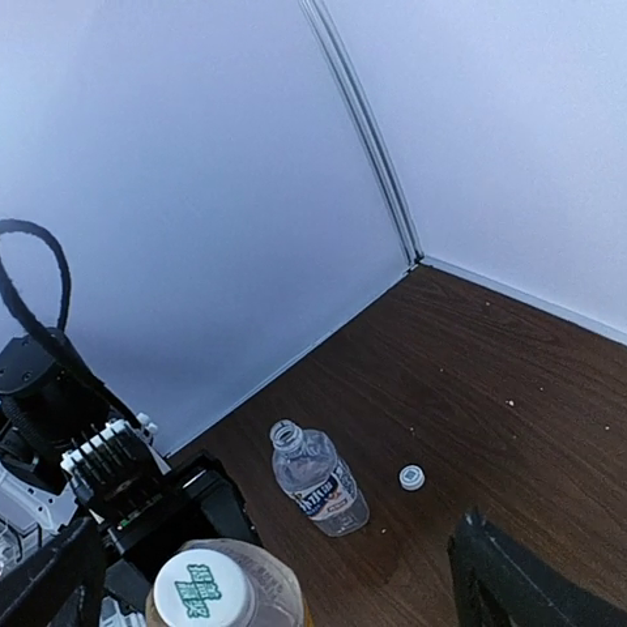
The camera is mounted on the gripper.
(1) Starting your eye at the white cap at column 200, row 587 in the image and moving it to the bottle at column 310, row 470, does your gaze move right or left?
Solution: right
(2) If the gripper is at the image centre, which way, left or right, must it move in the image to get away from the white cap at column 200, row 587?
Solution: right
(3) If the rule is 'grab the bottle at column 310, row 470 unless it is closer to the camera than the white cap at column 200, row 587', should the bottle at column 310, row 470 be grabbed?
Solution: yes
